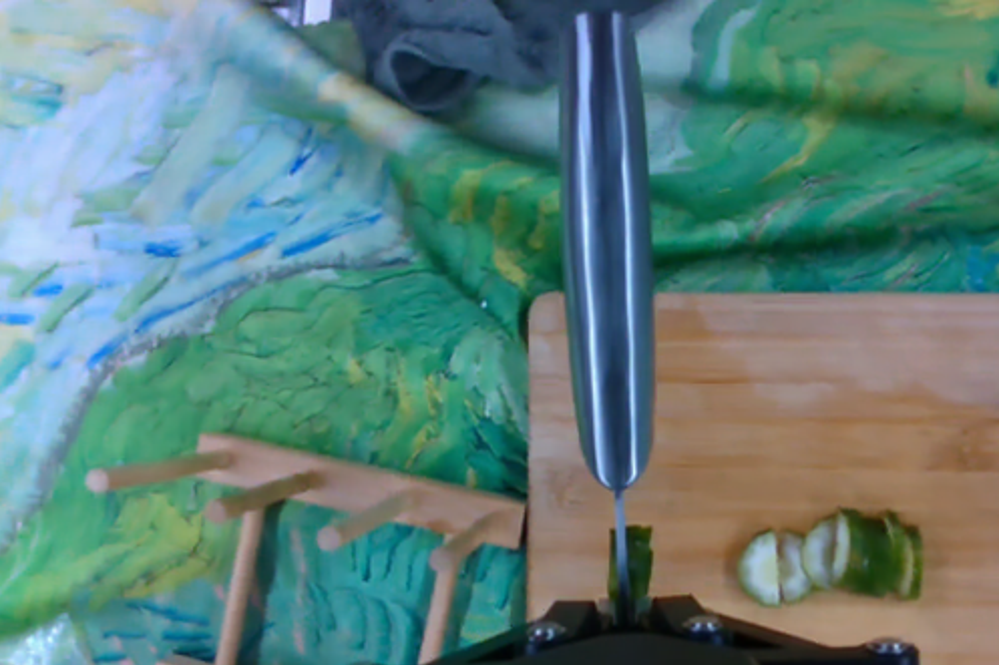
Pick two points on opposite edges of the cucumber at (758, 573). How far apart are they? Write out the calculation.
Real size ≈ 3.0 cm
Endpoints: (756, 536), (761, 604)
Size in pixels = √((761 - 756)² + (604 - 536)²) = 68 px
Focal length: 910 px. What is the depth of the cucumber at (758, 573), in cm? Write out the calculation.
Depth = focal length × real size / size in pixels = 910 × 3.0 / 68 = 40.1 cm
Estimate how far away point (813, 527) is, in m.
0.408
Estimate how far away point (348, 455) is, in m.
0.436
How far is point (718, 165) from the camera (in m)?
0.407
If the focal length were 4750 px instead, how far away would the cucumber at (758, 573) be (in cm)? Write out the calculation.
Depth = focal length × real size / size in pixels = 4750 × 3.0 / 68 = 209.6 cm
